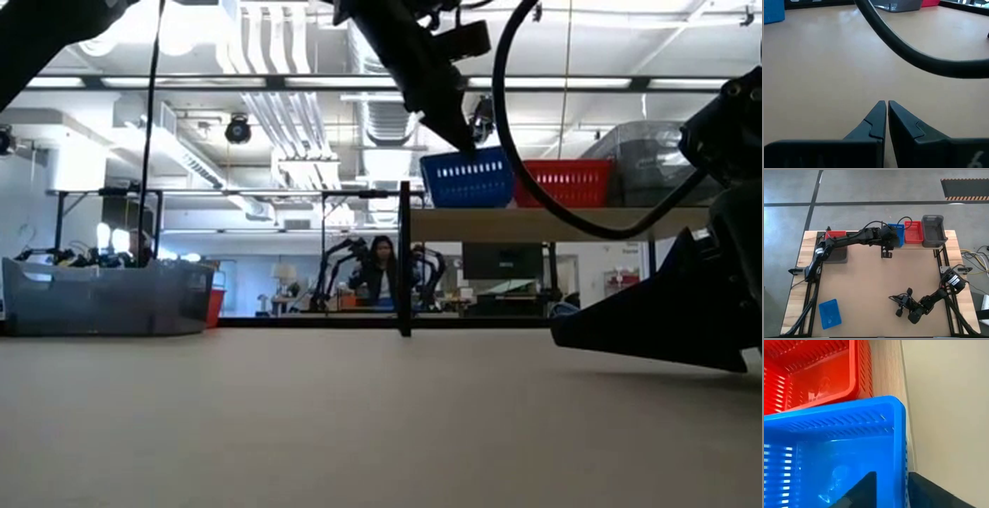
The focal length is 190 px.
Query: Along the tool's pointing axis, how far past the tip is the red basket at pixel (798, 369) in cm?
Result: Approx. 17.9 centimeters.
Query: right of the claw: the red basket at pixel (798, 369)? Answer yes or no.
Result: No.
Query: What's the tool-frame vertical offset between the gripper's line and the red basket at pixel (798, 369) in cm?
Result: Up by 6.7 centimeters.
